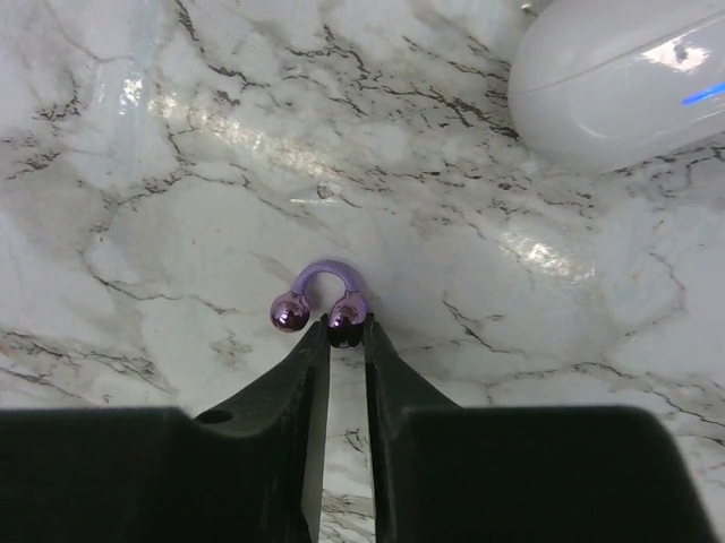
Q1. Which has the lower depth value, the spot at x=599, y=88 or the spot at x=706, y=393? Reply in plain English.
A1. The closer one is the spot at x=599, y=88.

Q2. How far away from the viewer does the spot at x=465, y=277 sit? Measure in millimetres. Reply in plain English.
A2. Maybe 137 millimetres.

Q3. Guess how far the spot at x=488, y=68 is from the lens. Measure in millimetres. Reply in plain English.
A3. Depth: 110 millimetres.

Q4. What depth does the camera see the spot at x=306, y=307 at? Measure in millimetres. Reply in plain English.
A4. Around 146 millimetres.

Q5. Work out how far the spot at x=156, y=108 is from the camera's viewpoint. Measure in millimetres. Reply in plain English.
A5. Looks like 128 millimetres.

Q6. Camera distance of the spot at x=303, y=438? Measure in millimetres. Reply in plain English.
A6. 81 millimetres, roughly.

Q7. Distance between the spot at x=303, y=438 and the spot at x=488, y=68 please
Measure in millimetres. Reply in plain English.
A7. Somewhere around 96 millimetres.

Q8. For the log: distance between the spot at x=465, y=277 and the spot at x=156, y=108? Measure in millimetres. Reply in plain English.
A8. Around 104 millimetres.

